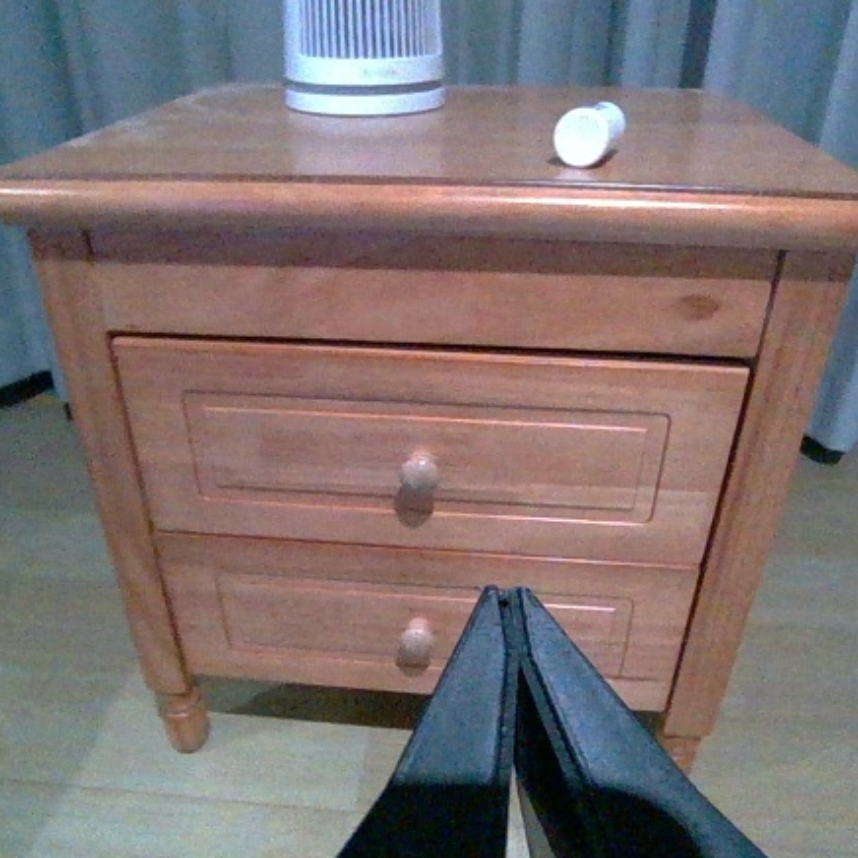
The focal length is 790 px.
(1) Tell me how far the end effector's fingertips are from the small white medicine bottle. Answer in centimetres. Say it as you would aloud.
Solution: Thirty-eight centimetres.
